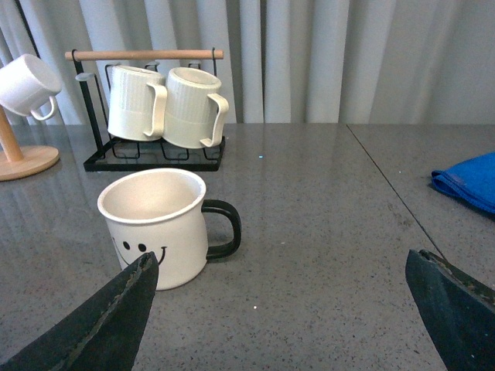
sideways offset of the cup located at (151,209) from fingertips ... 4 inches to the left
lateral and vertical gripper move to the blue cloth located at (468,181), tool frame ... 11 inches to the right, 5 inches down
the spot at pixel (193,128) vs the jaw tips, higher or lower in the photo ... higher
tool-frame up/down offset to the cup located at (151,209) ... 4 inches down
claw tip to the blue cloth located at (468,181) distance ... 16 inches
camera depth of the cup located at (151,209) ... 12 inches
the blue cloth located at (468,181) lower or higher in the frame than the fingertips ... higher
